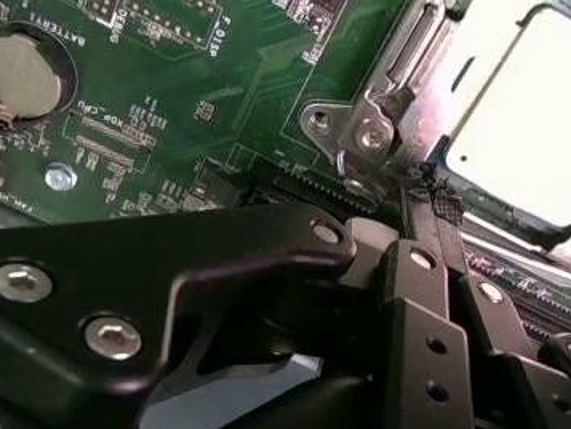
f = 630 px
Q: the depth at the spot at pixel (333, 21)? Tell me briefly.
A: Close to 144 mm.
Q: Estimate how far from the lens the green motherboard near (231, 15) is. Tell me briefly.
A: I'd estimate 147 mm.
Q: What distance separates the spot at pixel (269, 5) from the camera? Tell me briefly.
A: Maybe 145 mm.
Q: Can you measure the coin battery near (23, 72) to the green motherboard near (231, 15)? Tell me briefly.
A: roughly 50 mm
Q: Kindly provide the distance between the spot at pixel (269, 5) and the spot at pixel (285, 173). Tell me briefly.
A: I'd say 40 mm.
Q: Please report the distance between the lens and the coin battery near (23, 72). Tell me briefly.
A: Around 155 mm.
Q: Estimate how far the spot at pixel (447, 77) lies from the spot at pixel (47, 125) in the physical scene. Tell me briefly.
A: 99 mm or so.
